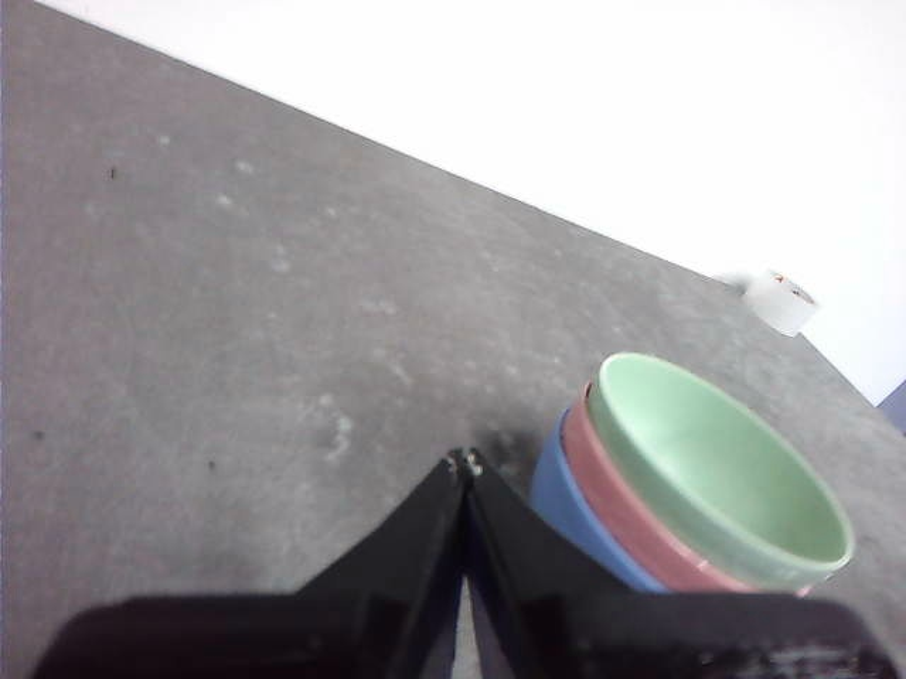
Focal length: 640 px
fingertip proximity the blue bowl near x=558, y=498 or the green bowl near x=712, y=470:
blue bowl
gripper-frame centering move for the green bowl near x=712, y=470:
15.7 cm to the right / 14.7 cm down
